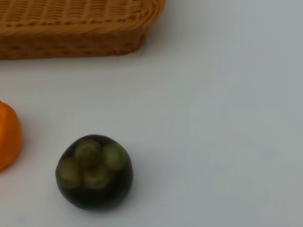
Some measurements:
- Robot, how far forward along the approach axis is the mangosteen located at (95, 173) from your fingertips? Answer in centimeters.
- 23.5 cm along the approach axis.
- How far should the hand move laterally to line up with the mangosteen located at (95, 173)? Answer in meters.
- Close to 0.044 m to the left.
